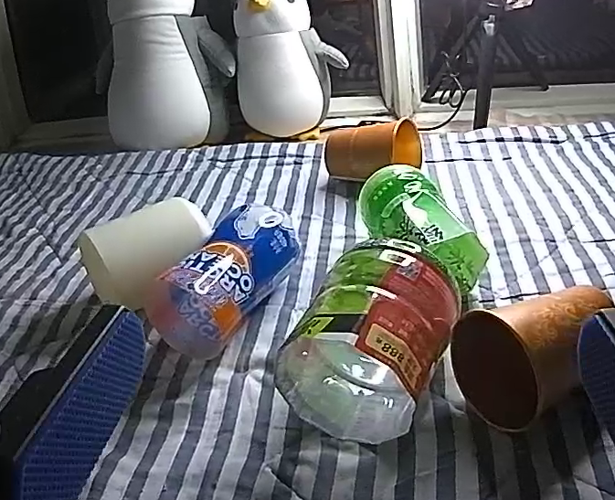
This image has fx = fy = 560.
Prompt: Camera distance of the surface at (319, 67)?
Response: Close to 70.2 cm.

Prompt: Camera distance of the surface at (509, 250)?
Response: Close to 43.8 cm.

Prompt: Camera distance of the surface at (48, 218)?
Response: Close to 59.8 cm.

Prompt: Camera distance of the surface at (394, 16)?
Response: Close to 69.8 cm.

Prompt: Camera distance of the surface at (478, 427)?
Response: Close to 29.7 cm.

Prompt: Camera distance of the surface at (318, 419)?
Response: Close to 30.5 cm.

